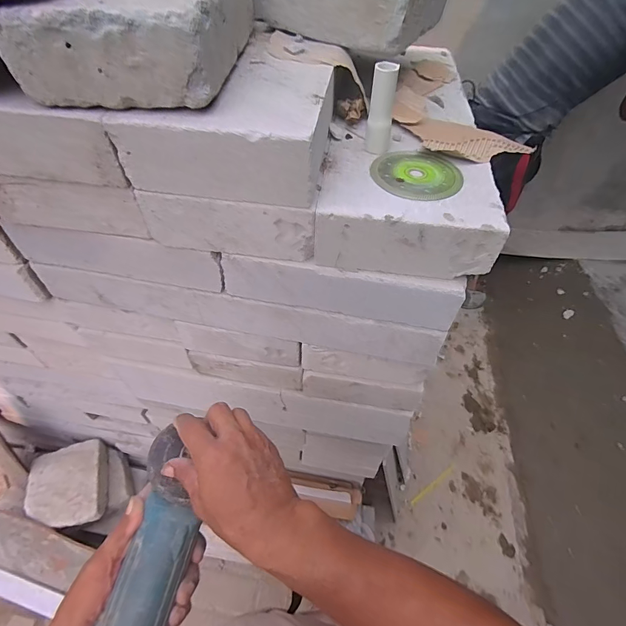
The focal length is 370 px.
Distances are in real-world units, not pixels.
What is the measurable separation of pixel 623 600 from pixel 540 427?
588mm

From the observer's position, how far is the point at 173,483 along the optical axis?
381 millimetres

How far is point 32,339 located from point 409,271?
30.58 inches

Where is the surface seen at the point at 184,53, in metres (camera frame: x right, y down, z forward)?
(-0.107, -0.217, 0.306)

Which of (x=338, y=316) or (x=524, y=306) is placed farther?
(x=524, y=306)

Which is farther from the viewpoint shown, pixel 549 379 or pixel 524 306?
pixel 524 306

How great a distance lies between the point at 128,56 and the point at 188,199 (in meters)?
0.129

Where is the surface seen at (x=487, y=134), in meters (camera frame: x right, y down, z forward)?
(0.231, -0.236, 0.487)

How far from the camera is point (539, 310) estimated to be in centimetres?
187.3

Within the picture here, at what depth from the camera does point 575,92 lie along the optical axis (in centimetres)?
115.2

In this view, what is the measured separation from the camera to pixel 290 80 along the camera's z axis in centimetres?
40.8

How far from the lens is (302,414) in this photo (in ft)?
2.346

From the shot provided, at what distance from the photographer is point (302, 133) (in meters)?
0.332

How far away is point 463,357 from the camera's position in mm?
1789

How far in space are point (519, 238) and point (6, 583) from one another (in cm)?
280.4

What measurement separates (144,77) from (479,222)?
1.118 ft

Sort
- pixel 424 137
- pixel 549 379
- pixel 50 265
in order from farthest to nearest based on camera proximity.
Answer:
pixel 549 379, pixel 50 265, pixel 424 137

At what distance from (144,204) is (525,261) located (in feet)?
7.127

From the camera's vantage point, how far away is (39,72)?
0.323m

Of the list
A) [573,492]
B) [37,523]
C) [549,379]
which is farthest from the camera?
[549,379]

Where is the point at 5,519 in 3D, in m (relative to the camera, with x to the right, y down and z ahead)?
(-0.896, 0.601, 1.071)

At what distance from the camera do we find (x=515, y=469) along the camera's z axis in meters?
1.467

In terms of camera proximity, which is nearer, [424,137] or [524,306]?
[424,137]
